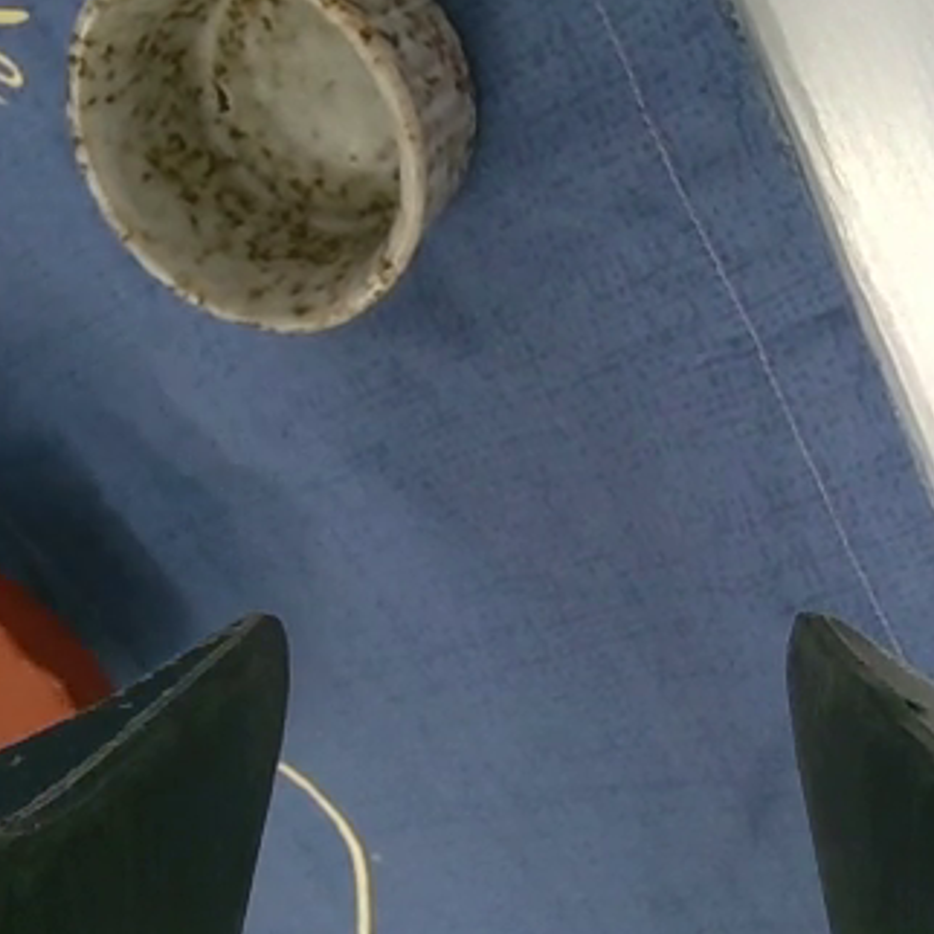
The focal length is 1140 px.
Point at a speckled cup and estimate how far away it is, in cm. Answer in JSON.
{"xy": [268, 102], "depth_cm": 23.6}
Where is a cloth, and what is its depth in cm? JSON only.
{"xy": [540, 506], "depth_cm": 27.6}
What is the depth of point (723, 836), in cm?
32.4
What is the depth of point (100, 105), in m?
0.214
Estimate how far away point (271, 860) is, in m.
0.400
